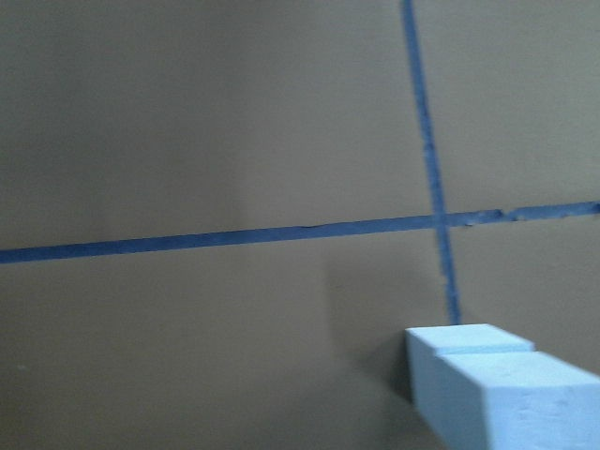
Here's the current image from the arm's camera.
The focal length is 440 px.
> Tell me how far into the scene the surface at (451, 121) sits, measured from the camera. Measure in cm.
The camera is 32.9 cm from the surface at (451, 121).
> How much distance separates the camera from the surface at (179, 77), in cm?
I'd estimate 32.2 cm.
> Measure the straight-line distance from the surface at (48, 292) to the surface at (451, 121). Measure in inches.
roughly 12.6 in
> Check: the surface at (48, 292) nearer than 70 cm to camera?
yes
